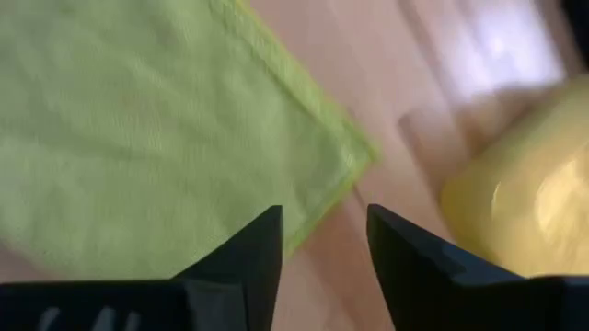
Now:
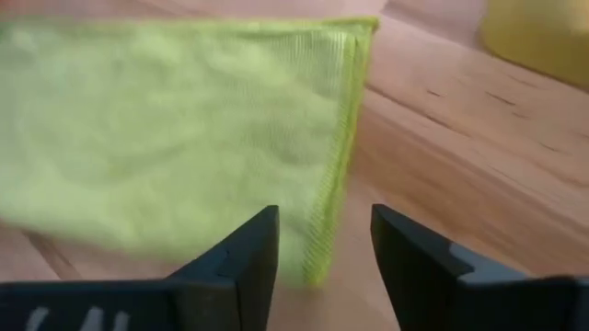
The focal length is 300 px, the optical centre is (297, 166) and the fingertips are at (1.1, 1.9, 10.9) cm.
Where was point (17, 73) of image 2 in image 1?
out of view
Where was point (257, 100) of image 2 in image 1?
[245, 162]
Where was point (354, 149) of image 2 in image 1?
[313, 232]
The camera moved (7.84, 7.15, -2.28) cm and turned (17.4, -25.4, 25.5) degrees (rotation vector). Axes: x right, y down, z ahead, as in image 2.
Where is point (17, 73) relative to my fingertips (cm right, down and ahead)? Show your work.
Same point in image 1: out of view, so can't triangulate
Depth by eye: about 22.2 cm
Right of the camera: about -21.0 cm
Down from the camera: about -7.0 cm
From the fingertips = (right, down, depth) - fingertips = (-21.0, -7.0, 22.2) - (1.1, 1.9, 10.9) = (-22.1, -8.9, 11.3) cm
Between the fingers? no
